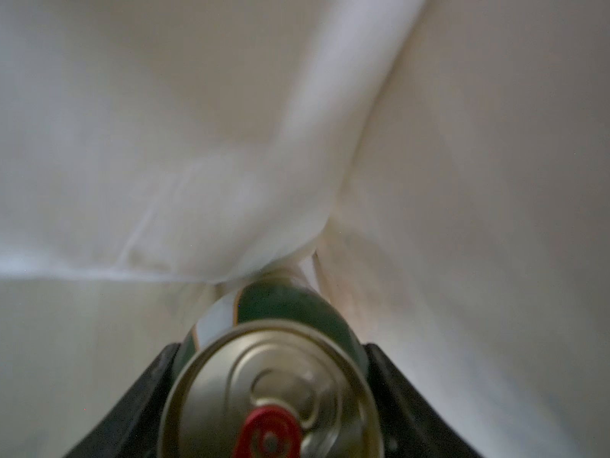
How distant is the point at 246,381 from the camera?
0.216 feet

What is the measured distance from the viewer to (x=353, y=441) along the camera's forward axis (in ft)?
0.237

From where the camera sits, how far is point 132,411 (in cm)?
6.2

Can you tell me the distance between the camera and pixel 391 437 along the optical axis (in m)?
0.081

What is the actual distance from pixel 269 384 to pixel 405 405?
35 millimetres

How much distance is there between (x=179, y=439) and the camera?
0.065 metres

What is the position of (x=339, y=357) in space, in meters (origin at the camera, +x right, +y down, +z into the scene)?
(0.009, 0.032, 0.071)

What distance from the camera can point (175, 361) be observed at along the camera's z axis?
0.249 ft

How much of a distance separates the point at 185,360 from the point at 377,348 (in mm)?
62

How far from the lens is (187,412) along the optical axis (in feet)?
0.213

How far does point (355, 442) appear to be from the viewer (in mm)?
73

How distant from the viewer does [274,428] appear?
65mm

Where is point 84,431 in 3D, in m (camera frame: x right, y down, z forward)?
(-0.132, 0.113, 0.144)

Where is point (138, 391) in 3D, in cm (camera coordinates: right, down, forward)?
(-4.6, 4.2, 6.8)
